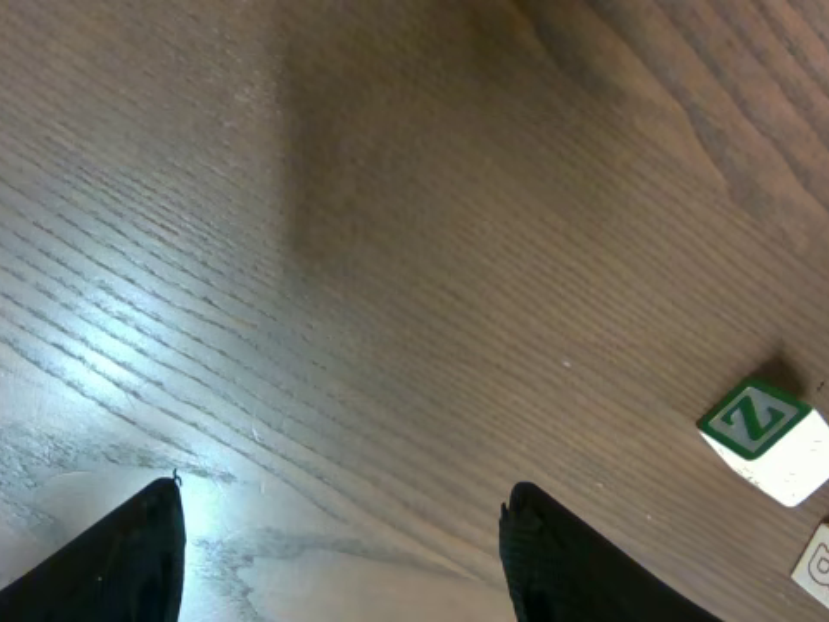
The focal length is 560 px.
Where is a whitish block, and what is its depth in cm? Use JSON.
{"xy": [772, 437], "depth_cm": 20.3}
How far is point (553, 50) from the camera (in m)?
0.18
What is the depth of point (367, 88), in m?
0.18
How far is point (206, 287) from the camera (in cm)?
18.8
